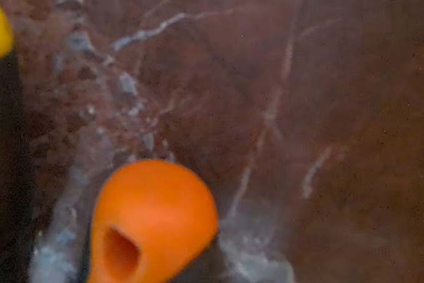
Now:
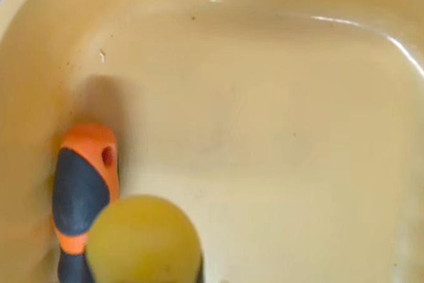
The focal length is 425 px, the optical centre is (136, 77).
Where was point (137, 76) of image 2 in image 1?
out of view
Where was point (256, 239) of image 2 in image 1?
out of view
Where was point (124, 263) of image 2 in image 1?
moved
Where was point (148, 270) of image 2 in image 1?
moved
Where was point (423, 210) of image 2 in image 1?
out of view
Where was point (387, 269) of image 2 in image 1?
out of view
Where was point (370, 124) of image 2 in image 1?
out of view
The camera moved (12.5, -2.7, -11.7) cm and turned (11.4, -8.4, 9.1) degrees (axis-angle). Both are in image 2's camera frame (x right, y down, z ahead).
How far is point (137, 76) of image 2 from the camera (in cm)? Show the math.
In image 1: out of view, so can't triangulate
Depth by eye ≈ 17.2 cm
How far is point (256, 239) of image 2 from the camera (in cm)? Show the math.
In image 1: out of view, so can't triangulate
Depth by eye ≈ 17.3 cm
